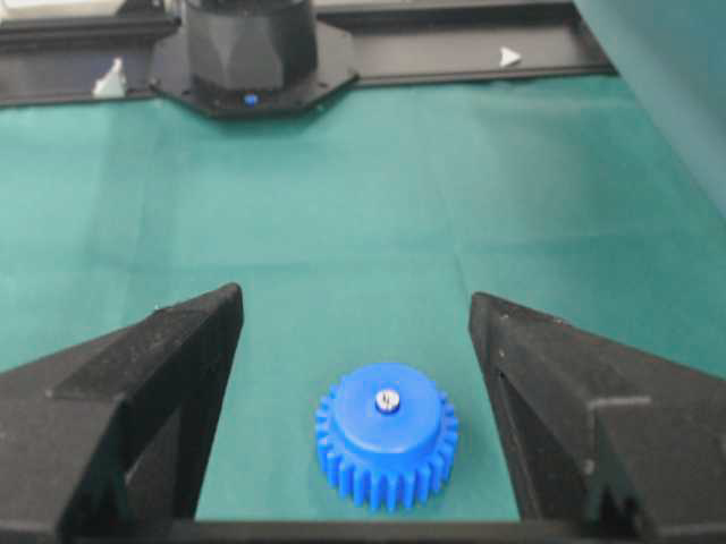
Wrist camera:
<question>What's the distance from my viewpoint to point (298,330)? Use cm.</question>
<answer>49.4 cm</answer>
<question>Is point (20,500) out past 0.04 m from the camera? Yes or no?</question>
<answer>yes</answer>
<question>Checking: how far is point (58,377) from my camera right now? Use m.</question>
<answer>0.100 m</answer>
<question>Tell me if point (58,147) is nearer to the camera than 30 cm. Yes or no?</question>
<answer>no</answer>
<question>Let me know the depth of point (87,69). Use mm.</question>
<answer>734 mm</answer>
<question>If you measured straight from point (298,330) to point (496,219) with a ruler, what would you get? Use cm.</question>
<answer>19.0 cm</answer>
